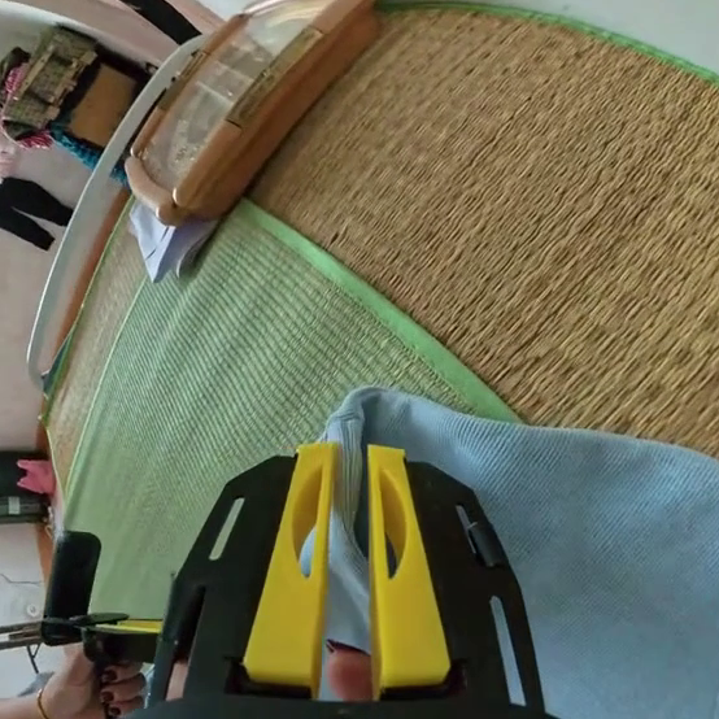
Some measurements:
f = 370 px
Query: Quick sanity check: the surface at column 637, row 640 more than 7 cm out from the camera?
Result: yes
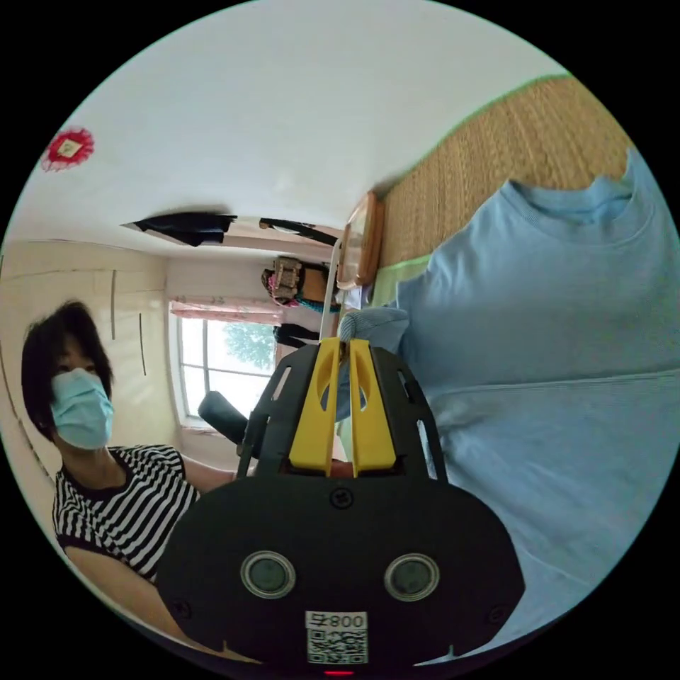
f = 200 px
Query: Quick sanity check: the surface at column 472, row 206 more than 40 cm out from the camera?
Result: no
